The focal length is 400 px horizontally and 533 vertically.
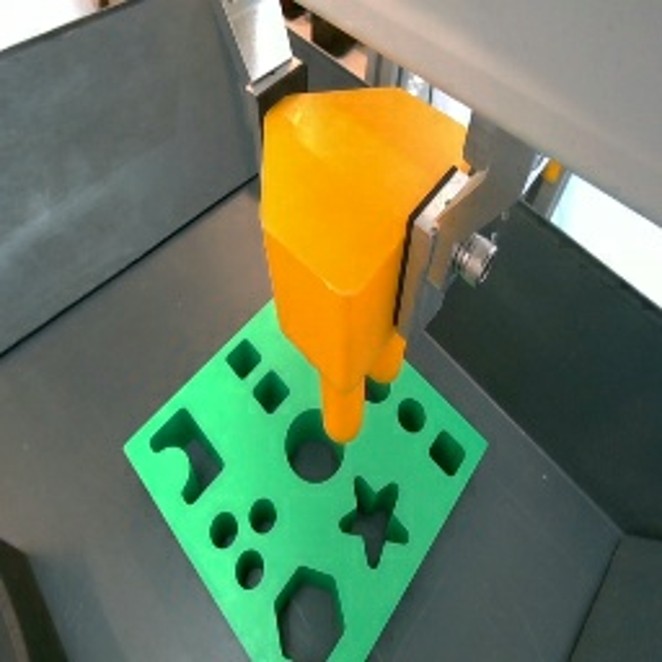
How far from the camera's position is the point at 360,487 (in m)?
0.35

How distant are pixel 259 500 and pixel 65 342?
28.0 centimetres

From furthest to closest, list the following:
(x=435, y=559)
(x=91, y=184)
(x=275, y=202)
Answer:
(x=91, y=184) → (x=435, y=559) → (x=275, y=202)

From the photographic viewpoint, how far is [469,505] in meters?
0.38

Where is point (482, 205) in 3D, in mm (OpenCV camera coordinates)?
(39, -23, 100)

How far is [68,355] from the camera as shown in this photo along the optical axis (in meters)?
0.44

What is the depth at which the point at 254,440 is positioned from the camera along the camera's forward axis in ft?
1.16

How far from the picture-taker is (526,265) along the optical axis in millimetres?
349

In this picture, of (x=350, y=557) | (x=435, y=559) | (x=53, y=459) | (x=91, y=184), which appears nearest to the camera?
(x=350, y=557)

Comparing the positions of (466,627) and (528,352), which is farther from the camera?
(528,352)

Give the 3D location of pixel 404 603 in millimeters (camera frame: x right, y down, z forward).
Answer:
(70, 176, 344)

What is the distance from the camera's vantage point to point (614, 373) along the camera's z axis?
0.33 m

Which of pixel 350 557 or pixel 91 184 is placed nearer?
pixel 350 557

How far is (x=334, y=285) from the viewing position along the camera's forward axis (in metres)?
0.10

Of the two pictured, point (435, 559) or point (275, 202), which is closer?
point (275, 202)

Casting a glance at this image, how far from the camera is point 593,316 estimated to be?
324 millimetres

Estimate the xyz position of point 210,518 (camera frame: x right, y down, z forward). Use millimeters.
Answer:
(-90, 113, 321)

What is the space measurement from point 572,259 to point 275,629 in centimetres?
31.2

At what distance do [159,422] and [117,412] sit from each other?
0.09 metres

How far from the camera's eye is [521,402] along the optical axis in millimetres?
410

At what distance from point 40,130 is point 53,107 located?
0.02 meters

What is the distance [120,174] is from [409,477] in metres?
0.42

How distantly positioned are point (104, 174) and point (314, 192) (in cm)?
45.4
